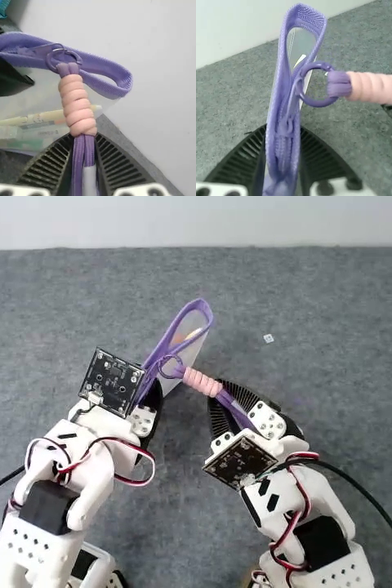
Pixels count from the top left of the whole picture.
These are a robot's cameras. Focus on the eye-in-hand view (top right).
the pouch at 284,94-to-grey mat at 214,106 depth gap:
210 millimetres.
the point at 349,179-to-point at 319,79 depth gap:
263 millimetres.
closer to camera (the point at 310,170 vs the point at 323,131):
The point at 310,170.
